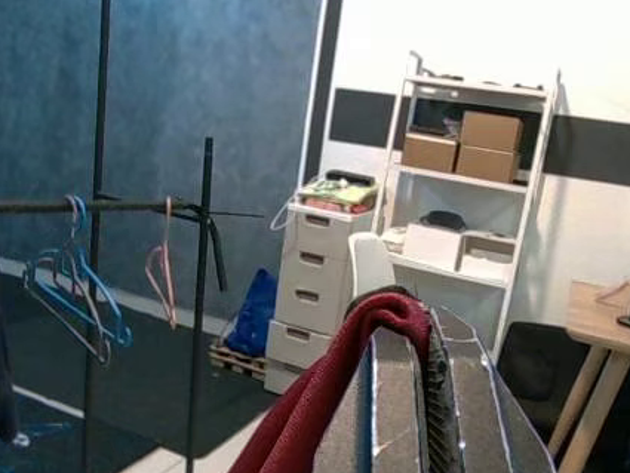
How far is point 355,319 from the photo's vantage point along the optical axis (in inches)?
4.10

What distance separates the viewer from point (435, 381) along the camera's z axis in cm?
8.3

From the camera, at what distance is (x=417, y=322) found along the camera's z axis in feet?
0.309

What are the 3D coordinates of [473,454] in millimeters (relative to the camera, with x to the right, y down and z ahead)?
(19, 26, 68)

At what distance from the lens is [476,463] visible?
67mm

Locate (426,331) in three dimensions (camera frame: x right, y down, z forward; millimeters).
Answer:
(18, 15, 93)

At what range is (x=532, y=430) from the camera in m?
0.076

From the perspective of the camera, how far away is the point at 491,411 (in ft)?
0.244

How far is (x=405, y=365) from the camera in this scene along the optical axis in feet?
0.267

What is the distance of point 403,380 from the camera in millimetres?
78

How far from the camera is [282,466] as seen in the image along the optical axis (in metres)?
0.095
